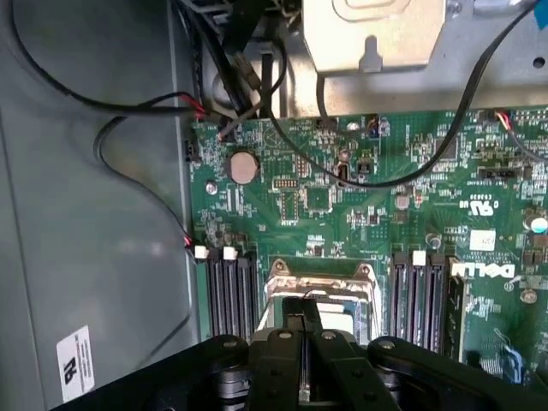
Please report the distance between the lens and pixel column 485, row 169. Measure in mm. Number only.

187

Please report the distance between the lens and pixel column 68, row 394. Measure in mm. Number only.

140

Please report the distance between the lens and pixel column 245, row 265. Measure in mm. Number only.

213

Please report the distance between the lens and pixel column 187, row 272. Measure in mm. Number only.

237

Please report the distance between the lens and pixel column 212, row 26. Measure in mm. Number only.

209

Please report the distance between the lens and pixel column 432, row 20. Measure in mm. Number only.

113

